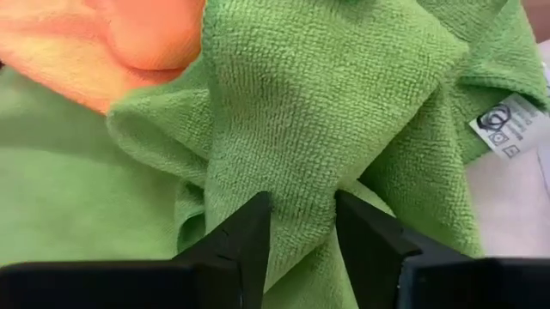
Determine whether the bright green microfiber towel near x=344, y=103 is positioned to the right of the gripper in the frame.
Yes.
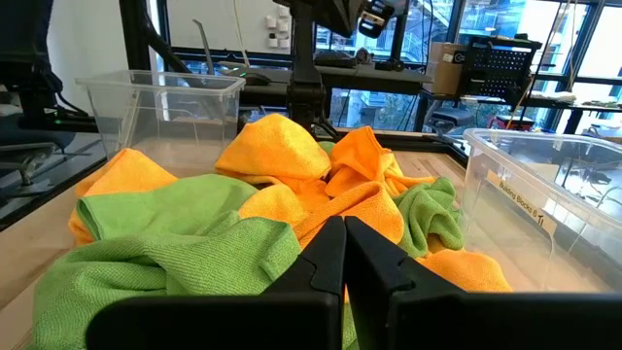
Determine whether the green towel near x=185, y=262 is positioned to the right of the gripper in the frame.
No.
